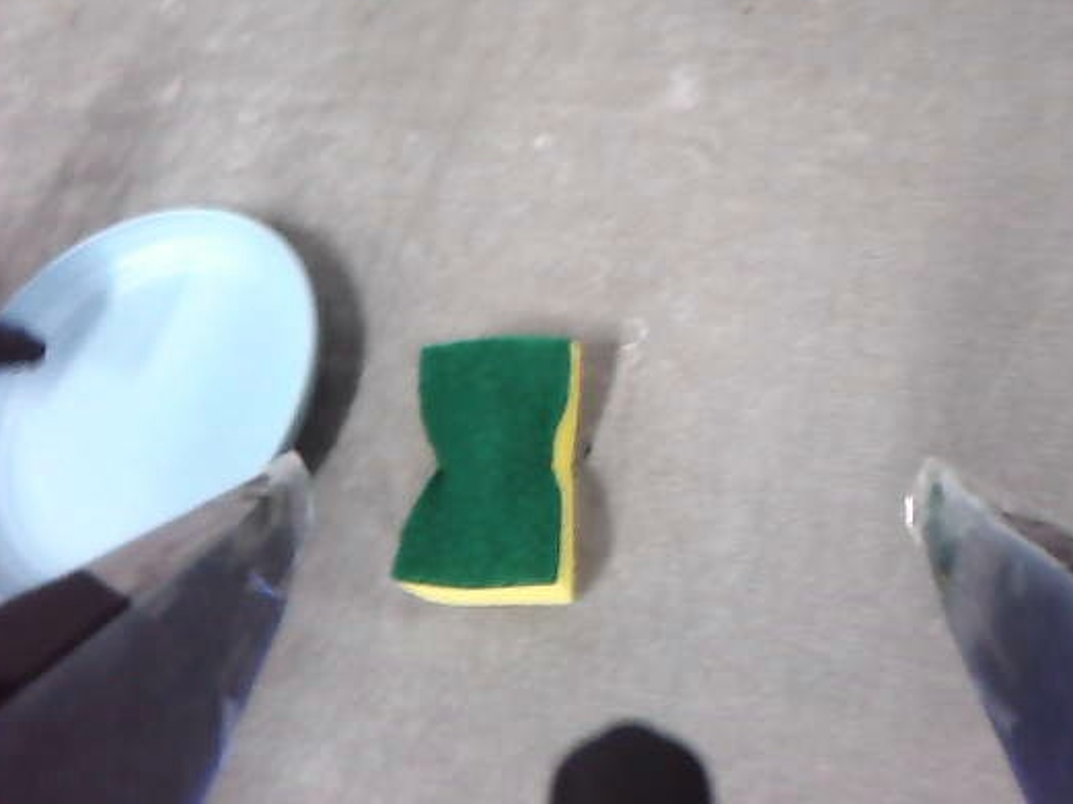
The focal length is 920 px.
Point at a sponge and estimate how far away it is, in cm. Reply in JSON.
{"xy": [488, 531], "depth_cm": 34.4}
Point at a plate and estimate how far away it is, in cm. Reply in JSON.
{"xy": [173, 319], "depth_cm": 46.8}
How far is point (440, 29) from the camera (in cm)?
52.1
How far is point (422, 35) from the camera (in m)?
0.523
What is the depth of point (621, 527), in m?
0.367
